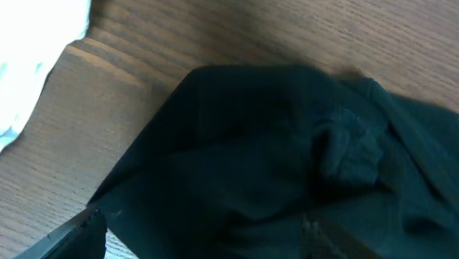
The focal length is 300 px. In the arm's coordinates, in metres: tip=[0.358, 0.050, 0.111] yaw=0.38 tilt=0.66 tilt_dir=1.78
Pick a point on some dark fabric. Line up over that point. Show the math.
Dark fabric: pixel (271, 143)
Spot straight below the gripper: (175, 198)
Error right in the picture ≈ 0.067 m
Error up in the picture ≈ 0.038 m
Picture right, in the arm's axes = (cos(yaw), sin(yaw)) = (cos(0.38), sin(0.38)) = (0.929, 0.371)
Picture up, in the arm's axes = (-sin(yaw), cos(yaw)) = (-0.371, 0.929)
Move = error right · picture right + error up · picture up = 0.067 · (0.929, 0.371) + 0.038 · (-0.371, 0.929) = (0.048, 0.060) m
Target = tip + move = (0.358, 0.050) + (0.048, 0.060) = (0.406, 0.110) m
Distance to move = √(0.048² + 0.060²) = 0.077 m
Lined up before the move (within 0.02 m)? 0.077 ≥ 0.02, so no
